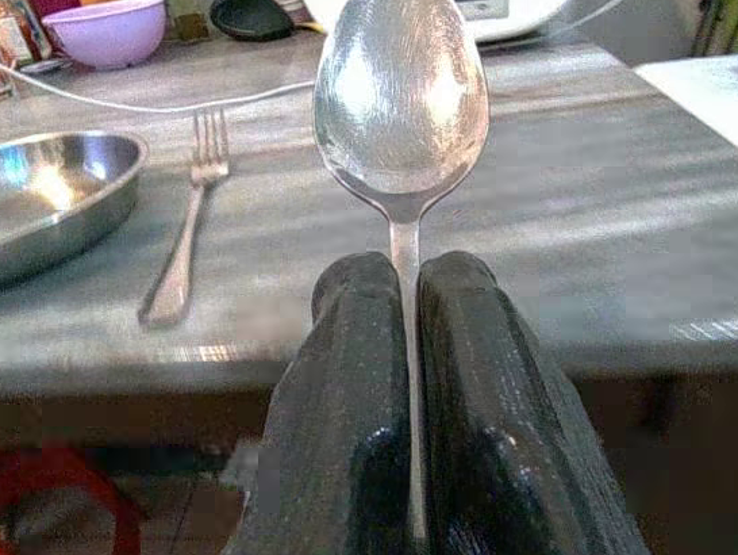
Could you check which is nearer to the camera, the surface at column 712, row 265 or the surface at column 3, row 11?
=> The surface at column 712, row 265.
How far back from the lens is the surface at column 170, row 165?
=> 13.9 inches.
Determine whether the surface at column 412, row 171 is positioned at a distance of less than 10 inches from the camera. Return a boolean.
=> True
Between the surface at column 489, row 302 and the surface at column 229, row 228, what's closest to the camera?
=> The surface at column 489, row 302.
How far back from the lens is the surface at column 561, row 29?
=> 19.8 inches.
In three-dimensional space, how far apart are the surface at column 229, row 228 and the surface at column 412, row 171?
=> 6.9 inches.
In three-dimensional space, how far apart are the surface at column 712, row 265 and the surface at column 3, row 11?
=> 31.5 inches.
